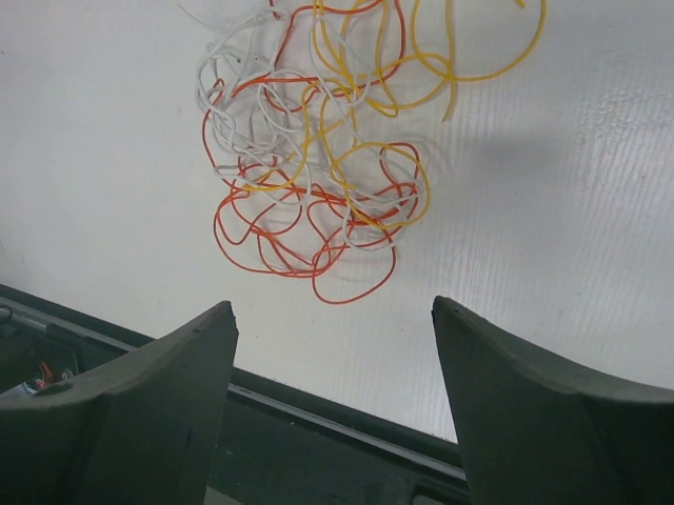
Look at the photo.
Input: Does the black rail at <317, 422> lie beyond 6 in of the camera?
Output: Yes
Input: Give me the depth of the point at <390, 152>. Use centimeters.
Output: 26.5 cm
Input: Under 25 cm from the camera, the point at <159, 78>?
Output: No
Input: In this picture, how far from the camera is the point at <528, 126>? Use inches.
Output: 9.0 in
